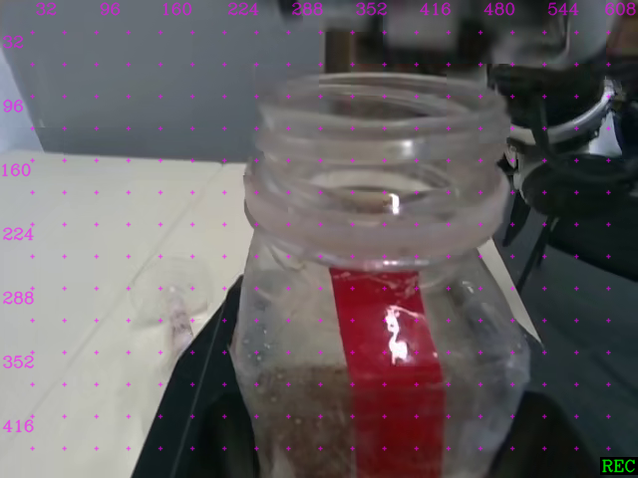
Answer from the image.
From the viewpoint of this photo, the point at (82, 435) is 26.3 centimetres away.
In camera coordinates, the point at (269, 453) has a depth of 6.1 centimetres.
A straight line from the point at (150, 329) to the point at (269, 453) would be 31.5 centimetres long.
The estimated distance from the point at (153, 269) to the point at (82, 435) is 17.7 centimetres.
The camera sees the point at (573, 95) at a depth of 25.5 centimetres.
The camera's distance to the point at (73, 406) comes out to 28.0 centimetres.
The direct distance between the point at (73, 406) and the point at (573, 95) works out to 40.8 centimetres.
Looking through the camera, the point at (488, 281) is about 6.8 centimetres away.
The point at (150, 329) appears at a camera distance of 34.0 centimetres.
